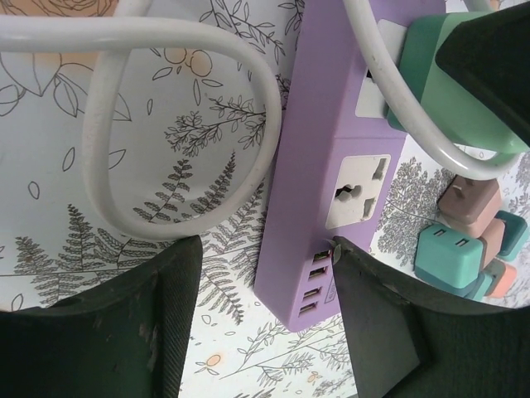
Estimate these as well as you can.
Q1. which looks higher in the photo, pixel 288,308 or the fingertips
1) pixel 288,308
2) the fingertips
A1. 2

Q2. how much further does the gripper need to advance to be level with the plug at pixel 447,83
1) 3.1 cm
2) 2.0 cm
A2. 2

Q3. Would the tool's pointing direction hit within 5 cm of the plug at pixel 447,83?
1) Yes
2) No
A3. 2

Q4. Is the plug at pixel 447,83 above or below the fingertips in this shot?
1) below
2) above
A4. 2

